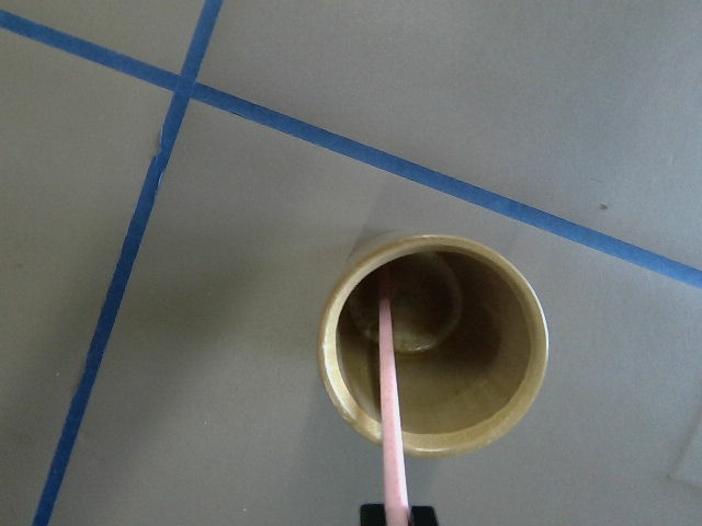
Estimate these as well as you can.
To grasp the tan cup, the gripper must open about 9.0 centimetres.
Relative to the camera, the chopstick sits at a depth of 20.6 centimetres.
